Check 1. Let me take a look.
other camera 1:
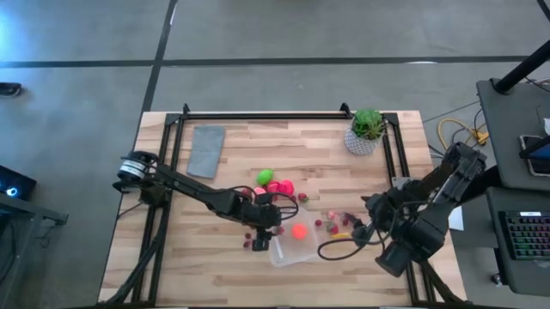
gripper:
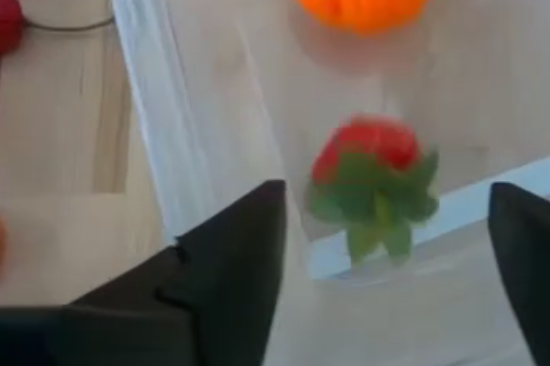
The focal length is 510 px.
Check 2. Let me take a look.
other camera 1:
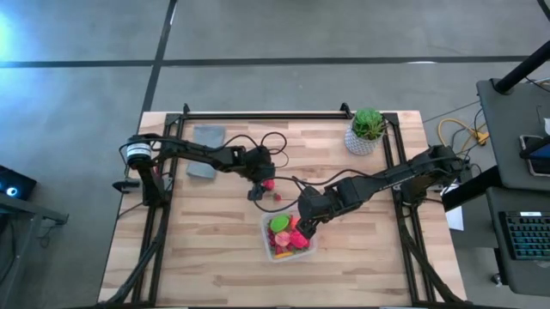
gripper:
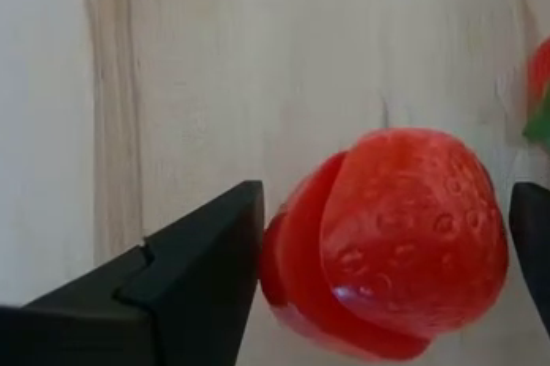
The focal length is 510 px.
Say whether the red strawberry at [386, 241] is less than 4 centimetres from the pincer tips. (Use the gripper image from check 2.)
yes
